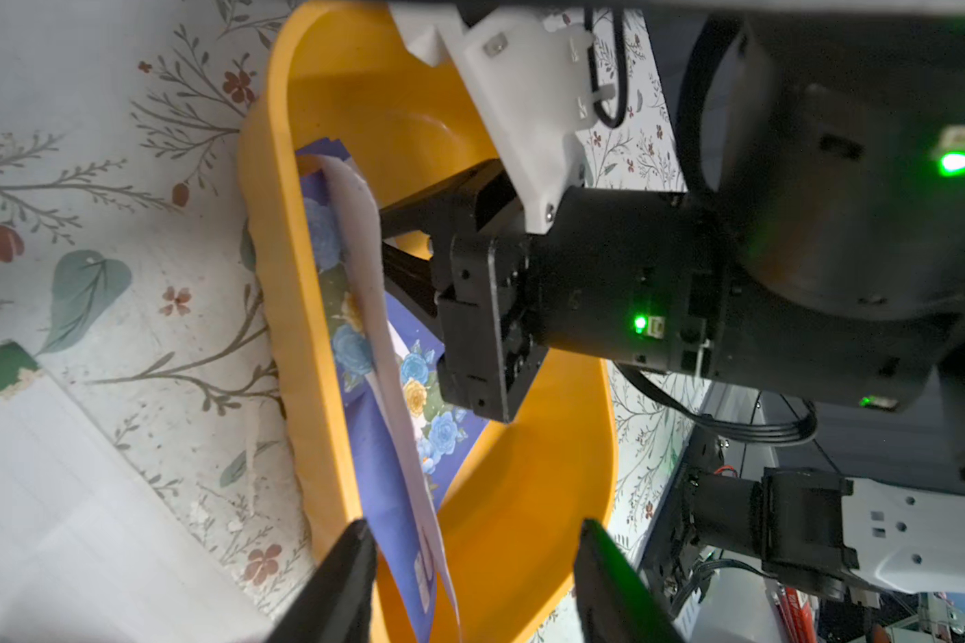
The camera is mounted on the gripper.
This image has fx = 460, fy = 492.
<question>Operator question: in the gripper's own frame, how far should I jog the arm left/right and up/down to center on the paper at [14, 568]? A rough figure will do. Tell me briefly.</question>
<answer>Shift 13 centimetres left and 4 centimetres down.</answer>
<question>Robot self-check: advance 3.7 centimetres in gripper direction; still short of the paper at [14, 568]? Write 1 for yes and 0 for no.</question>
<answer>0</answer>
